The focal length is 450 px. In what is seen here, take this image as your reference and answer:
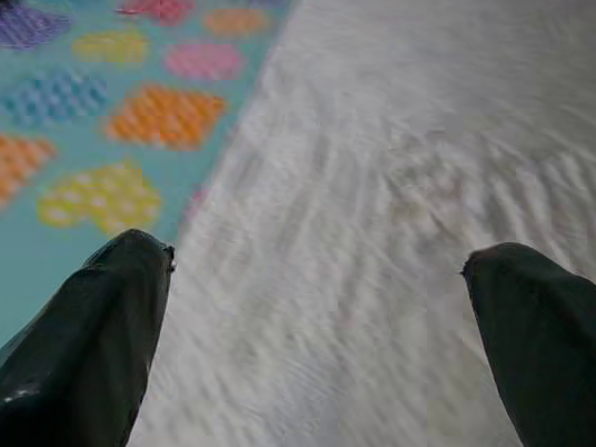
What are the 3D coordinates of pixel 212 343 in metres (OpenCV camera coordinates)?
(-0.072, 0.101, 0.379)

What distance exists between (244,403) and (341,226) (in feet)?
0.724

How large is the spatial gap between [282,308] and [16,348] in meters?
0.357

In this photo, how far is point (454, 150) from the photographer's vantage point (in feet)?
2.034

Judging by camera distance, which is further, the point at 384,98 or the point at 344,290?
the point at 384,98

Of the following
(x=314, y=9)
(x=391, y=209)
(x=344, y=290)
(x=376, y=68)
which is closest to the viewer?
(x=344, y=290)

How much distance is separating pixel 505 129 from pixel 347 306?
16.41 inches

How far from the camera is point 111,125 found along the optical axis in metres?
0.591

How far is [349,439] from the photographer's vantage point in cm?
33.3

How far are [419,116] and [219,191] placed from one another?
33.6 cm

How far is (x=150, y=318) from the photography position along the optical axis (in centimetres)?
8.7

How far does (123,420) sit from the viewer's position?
75 millimetres

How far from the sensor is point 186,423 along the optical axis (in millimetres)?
329

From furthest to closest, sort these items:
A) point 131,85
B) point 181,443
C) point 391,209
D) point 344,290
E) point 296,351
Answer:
1. point 131,85
2. point 391,209
3. point 344,290
4. point 296,351
5. point 181,443

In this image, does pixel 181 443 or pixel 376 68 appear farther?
pixel 376 68

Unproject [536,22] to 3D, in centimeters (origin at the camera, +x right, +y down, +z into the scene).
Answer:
(50.9, -42.8, 99.2)

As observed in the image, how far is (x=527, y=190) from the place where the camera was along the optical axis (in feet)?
1.872

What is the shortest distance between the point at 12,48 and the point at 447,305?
29.36 inches

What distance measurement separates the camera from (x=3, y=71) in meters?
0.661

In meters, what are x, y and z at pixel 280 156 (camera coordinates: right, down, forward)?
(-0.022, -0.084, 0.575)

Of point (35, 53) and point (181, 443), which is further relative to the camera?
point (35, 53)

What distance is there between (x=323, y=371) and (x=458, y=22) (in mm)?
851

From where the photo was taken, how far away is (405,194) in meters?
0.545
